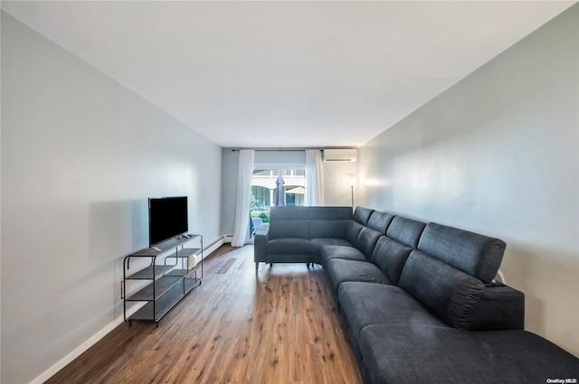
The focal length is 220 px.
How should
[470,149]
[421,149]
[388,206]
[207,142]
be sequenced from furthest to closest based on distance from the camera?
[207,142]
[388,206]
[421,149]
[470,149]

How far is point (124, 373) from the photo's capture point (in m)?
1.60

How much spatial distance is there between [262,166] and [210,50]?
3.93 m

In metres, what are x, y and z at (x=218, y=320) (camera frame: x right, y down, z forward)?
(-0.74, 1.34, 2.29)

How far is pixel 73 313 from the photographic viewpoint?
5.63 feet

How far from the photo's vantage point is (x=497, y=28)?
140cm

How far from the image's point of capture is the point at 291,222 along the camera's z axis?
4199 millimetres

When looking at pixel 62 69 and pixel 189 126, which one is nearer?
pixel 62 69

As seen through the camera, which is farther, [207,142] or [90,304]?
[207,142]

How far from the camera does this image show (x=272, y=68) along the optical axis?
185 cm

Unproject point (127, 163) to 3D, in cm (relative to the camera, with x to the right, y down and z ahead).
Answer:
(-169, -29, 229)

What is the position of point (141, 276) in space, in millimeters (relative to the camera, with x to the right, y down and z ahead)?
(-1486, 854, 2209)

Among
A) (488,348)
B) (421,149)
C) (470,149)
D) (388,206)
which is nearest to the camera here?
(488,348)

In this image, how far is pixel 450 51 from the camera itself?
163 cm

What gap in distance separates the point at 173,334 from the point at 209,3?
2610 millimetres

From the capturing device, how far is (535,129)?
1422 millimetres

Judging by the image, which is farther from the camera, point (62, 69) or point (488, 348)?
point (62, 69)

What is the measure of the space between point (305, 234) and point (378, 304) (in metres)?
2.47

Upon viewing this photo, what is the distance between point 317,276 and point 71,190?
3.06 metres

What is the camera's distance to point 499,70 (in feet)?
5.47

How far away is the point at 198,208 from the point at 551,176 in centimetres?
431

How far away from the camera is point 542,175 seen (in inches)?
54.1

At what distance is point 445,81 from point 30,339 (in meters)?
3.81
